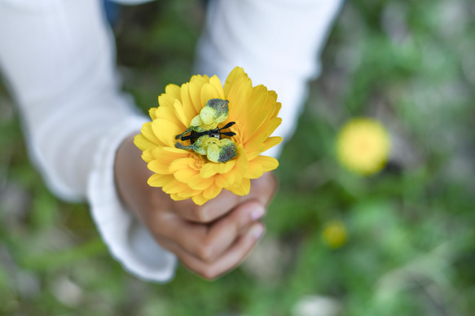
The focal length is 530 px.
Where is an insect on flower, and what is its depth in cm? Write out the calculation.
Location: (210, 133)
Edges: (209, 160), (212, 98)
Size in pixels = √((212 - 209)² + (160 - 98)²) = 62 px
Physical size ≈ 2.7 cm
Depth = focal length × physical size / size in pixels = 530 × 2.7 / 62 = 23.1 cm
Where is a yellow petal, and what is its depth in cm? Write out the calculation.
Location: (239, 98)
Edges: (232, 120), (245, 76)
Size in pixels = √((245 - 232)² + (120 - 76)²) = 46 px
Physical size ≈ 2.0 cm
Depth = focal length × physical size / size in pixels = 530 × 2.0 / 46 = 23.0 cm
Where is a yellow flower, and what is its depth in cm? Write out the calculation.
Location: (197, 165)
Edges: (150, 168), (277, 102)
Size in pixels = √((277 - 150)² + (168 - 102)²) = 143 px
Physical size ≈ 6.3 cm
Depth = focal length × physical size / size in pixels = 530 × 6.3 / 143 = 23.3 cm
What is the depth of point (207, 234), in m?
0.308
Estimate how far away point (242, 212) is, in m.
0.304
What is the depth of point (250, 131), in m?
0.232
